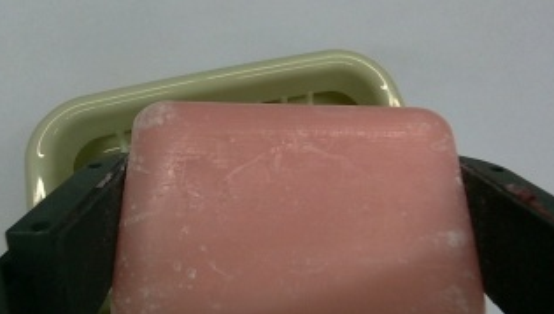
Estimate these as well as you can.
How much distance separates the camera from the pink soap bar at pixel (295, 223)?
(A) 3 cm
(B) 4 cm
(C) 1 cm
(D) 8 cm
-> (D) 8 cm
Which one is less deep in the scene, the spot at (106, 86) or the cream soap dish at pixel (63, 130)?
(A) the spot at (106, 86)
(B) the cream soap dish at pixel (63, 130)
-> (B) the cream soap dish at pixel (63, 130)
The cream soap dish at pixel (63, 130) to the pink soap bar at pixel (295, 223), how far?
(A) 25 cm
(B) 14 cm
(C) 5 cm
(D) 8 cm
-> (D) 8 cm
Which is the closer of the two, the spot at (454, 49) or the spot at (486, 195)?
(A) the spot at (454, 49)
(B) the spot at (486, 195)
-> (B) the spot at (486, 195)
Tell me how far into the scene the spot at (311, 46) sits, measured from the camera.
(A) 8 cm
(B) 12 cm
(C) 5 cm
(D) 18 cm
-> (D) 18 cm
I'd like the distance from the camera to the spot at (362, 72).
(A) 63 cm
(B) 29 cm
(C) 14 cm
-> (C) 14 cm
